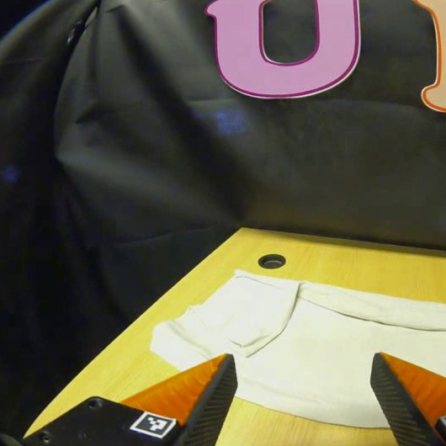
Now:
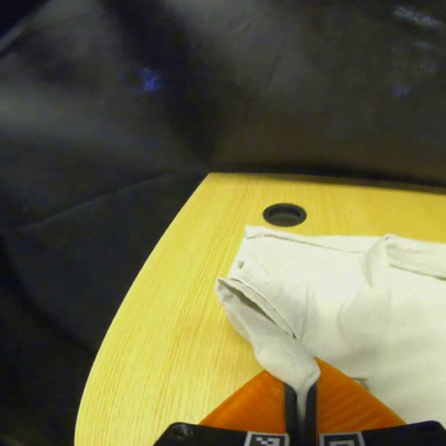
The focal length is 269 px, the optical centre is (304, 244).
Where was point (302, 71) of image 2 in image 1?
[286, 163]
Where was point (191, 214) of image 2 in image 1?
[217, 254]
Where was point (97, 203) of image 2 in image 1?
[163, 238]
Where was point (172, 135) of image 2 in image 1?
[213, 202]
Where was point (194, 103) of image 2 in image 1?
[225, 182]
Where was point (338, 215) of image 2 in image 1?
[306, 265]
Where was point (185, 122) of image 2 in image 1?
[221, 194]
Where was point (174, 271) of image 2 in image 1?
[194, 284]
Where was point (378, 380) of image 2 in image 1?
[255, 354]
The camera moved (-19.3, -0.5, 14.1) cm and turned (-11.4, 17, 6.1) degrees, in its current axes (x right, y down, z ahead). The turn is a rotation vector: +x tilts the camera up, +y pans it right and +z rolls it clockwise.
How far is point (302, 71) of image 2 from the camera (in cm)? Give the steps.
In image 1: (286, 163)
Lens distortion: too large to triangulate
Depth ≈ 27.7 cm
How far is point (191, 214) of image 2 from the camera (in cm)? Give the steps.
In image 1: (217, 254)
Lens distortion: too large to triangulate
Depth ≈ 33.7 cm
